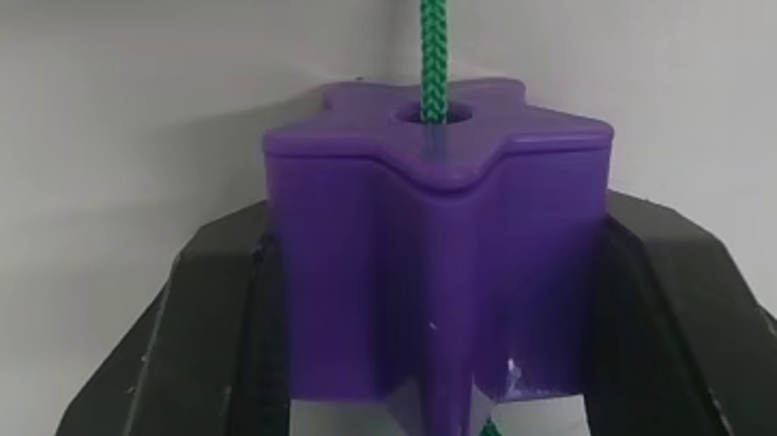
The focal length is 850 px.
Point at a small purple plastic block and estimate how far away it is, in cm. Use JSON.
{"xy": [434, 241], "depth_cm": 7.5}
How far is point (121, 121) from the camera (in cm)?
11.2
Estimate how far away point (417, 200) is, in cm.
7.5
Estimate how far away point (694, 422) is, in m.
0.06
